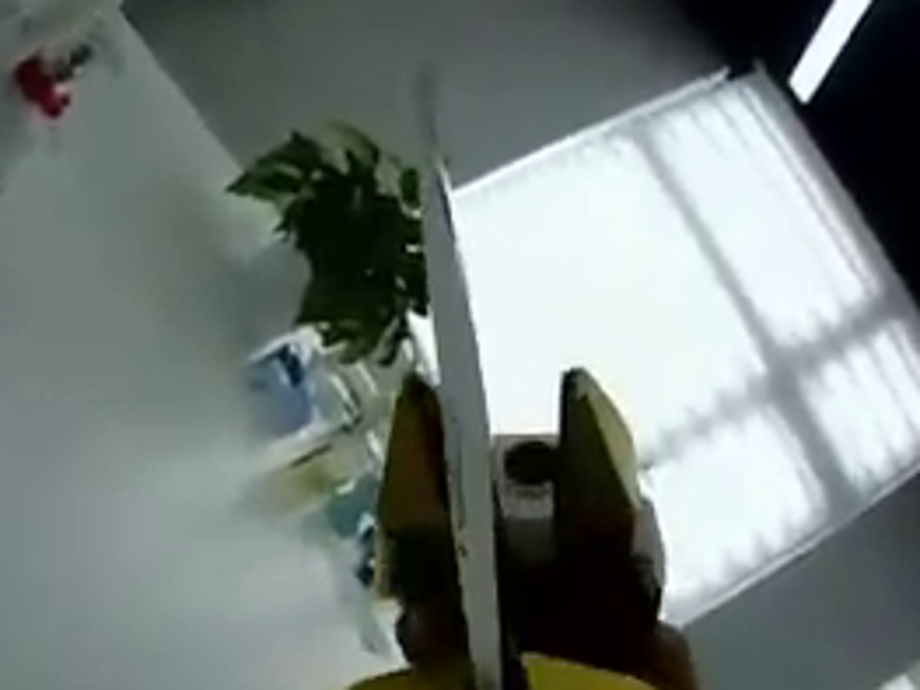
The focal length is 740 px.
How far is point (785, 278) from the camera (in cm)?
263.1
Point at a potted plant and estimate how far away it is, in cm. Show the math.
Pixel: (344, 201)
Endpoints: (301, 135), (404, 342)
Size in pixels = √((404 − 301)² + (342 − 135)²) = 231 px
Physical size ≈ 37.3 cm
Distance = focal length × physical size / size in pixels = 740 × 37.3 / 231 = 119.5 cm
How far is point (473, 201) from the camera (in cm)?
268.3
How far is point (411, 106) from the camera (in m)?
2.693
